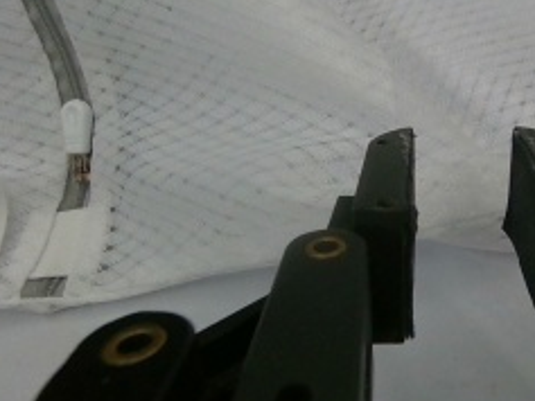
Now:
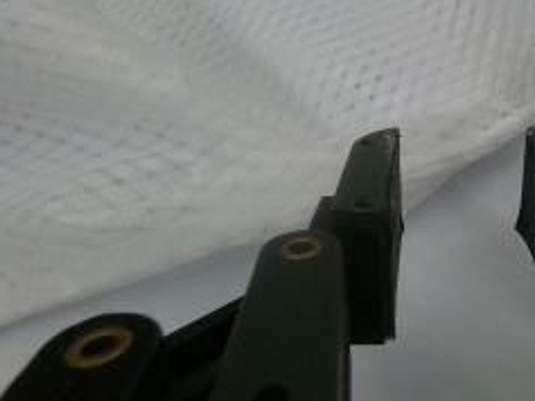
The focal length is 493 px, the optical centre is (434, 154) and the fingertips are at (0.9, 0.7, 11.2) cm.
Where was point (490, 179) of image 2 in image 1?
out of view
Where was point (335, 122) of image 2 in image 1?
[500, 134]
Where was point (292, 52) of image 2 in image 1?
[456, 61]
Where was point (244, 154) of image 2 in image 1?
[433, 151]
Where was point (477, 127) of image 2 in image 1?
out of view
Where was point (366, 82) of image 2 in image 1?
[531, 99]
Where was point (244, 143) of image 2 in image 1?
[434, 140]
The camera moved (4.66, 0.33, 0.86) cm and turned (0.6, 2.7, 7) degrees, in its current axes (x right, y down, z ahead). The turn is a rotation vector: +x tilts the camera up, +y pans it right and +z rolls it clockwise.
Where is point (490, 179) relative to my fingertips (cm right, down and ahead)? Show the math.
Match in image 1: out of view, so can't triangulate
Depth by eye ~ 14.1 cm
Right of the camera = (x - centre x) * depth / focal length = (490 - 434) * 14.1 / 493 = 1.6 cm
Down from the camera = (y - centre y) * depth / focal length = (179 - 154) * 14.1 / 493 = 0.7 cm
From the fingertips = (right, down, depth) - fingertips = (1.6, 0.7, 14.1) - (0.9, 0.7, 11.2) = (0.7, 0.0, 2.9) cm
Is that point where the fingertips would close? no
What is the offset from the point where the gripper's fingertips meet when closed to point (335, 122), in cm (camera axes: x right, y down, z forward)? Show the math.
Match in image 1: (500, 134)
Lens distortion: small
With the camera's turn undone = (500, 134) rotated by (-0.6, -2.7, -7) degrees = (474, 133)
Disparity in x = 474 - 335 = 139 px
Pixels from centre = 474 - 434 = 40 px
Depth = (focal length * move right - pixels from centre * move ahead) / disparity = (493 * 4.66 - 40 * 0.86) / 139 = (2297.38 - 34.4) / 139 = 2262.98 / 139 = 16.3 cm
Right of the camera = (x - centre x) * depth / focal length = (335 - 434) * 16.3 / 493 = -3.3 cm
Down from the camera = (y - centre y) * depth / focal length = (122 - 154) * 16.3 / 493 = -1.1 cm
From the fingertips = (right, down, depth) - fingertips = (-3.3, -1.1, 16.3) - (0.9, 0.7, 11.2) = (-4.2, -1.8, 5.1) cm
Is that point where the fingertips would close? no
